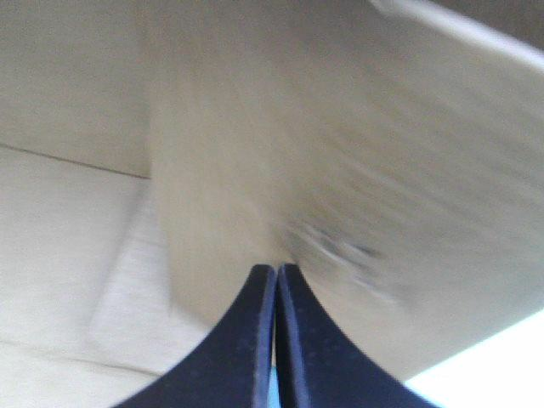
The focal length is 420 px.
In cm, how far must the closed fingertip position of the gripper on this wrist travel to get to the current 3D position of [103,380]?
14.4

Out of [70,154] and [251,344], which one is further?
[70,154]

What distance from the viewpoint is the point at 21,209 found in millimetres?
244

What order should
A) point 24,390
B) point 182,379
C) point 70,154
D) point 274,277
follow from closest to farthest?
point 182,379, point 274,277, point 24,390, point 70,154

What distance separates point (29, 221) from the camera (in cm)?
24.1

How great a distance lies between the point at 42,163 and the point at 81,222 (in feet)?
0.151

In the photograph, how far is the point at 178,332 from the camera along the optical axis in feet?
0.746

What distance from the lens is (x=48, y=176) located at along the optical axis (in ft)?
0.827

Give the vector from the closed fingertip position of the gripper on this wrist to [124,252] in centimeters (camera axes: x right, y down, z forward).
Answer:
(-8.4, 0.7, 11.7)

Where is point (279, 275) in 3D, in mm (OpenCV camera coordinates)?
(2, 24, 109)

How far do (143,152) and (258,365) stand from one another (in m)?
0.210

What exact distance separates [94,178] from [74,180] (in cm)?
1.2

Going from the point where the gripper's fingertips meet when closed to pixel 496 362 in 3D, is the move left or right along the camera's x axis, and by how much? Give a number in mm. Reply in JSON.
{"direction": "right", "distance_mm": 124}

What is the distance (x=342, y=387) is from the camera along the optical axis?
65mm

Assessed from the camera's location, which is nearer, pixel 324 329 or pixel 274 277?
pixel 324 329

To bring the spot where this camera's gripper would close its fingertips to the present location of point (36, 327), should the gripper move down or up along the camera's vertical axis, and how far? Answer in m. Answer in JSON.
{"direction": "down", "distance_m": 0.043}

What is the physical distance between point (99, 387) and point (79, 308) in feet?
0.135

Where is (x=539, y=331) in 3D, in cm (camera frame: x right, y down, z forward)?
(15.4, 8.5, 24.4)

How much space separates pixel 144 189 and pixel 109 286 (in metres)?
0.059

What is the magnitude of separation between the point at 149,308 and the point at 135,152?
94mm

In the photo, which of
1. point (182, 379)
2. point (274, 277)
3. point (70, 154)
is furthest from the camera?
point (70, 154)

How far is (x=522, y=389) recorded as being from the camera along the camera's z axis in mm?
231

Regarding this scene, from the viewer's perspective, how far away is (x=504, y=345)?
24.0 centimetres

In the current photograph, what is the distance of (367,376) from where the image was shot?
2.69 inches

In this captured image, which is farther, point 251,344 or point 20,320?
point 20,320

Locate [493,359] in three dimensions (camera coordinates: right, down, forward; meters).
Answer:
(0.124, 0.098, 0.237)

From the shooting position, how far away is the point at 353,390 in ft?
0.209
